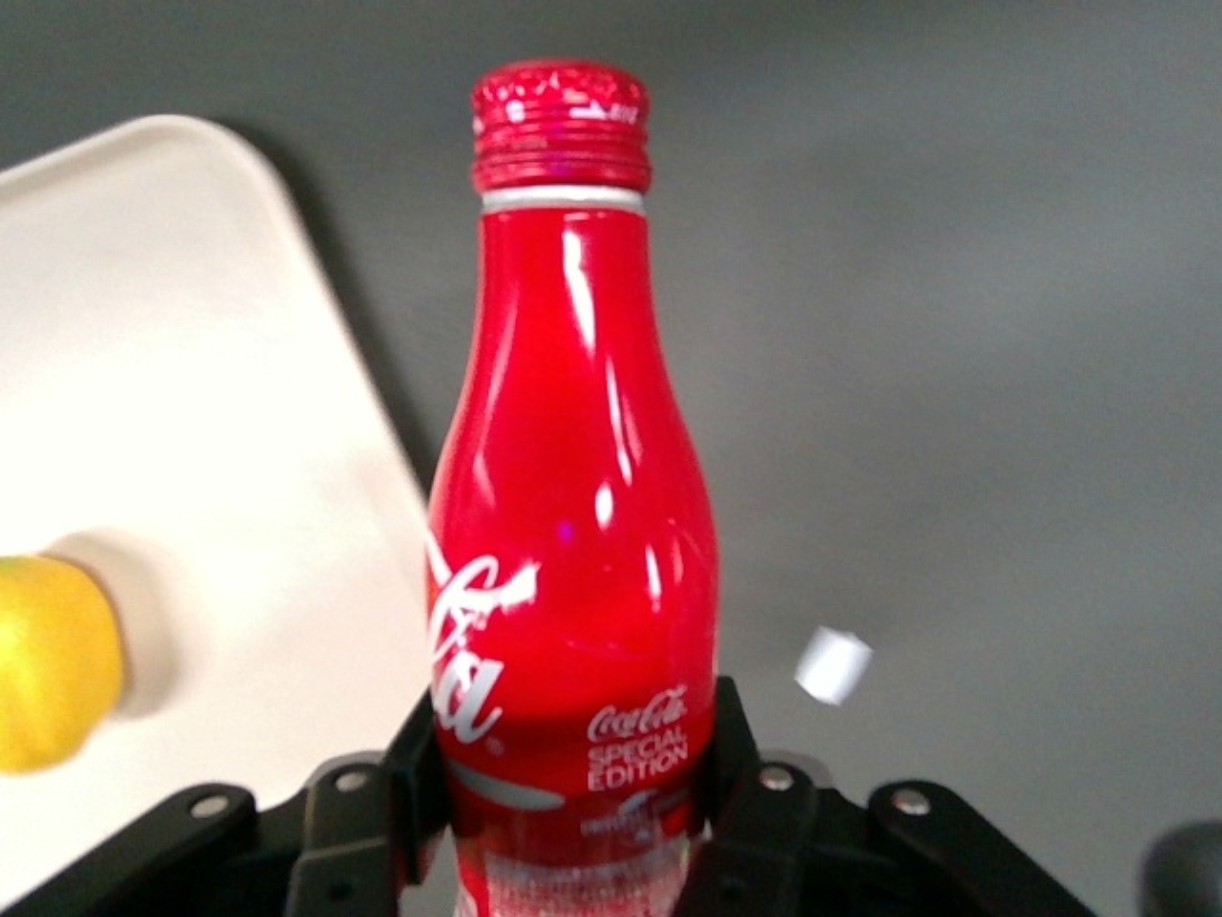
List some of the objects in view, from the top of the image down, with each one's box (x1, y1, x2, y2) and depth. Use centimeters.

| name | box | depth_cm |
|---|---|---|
| white tray | [0, 117, 428, 906] | 27.3 |
| yellow lemon | [0, 556, 124, 774] | 26.0 |
| small white cube | [794, 627, 873, 705] | 30.9 |

